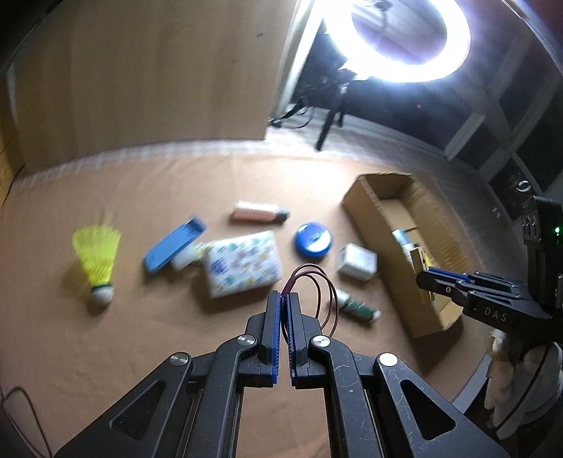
Looking through the camera, the spot at pixel <274, 174> is about 13 in away.
Of the spot at pixel <127, 181> and the spot at pixel <316, 413>, the one sitting further away is the spot at pixel <127, 181>.
The spot at pixel <145, 128> is at a depth of 11 in.
Measured from the camera, the spot at pixel <258, 280> is 8 in away.
As the crow flies, the spot at pixel <197, 204> to the spot at pixel <274, 174> is 5 in.
Between the spot at pixel <316, 413> and the spot at pixel <258, 280>, the distance is 6 in.
In this image, the depth of the spot at pixel <197, 204> is roughly 11 in.
The spot at pixel <266, 338> appears at a camera distance of 3 in.
